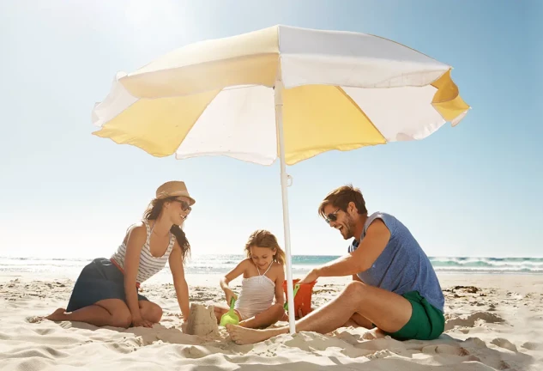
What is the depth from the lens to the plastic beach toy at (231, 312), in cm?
397.9
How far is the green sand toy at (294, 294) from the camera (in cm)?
329.1
